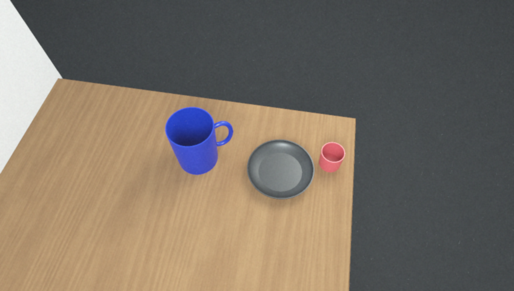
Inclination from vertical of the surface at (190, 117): 2°
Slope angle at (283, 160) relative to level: 0°
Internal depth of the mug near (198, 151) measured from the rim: 12.0 centimeters
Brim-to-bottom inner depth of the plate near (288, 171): 1.7 centimeters
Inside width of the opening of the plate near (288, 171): 13.9 centimeters
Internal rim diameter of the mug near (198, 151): 9.1 centimeters
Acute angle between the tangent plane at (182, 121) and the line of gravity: 2°
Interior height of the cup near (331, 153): 4.3 centimeters
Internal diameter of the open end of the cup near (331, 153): 4.7 centimeters
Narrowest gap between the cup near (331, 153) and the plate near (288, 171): 1.6 centimeters
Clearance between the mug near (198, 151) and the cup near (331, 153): 19.1 centimeters
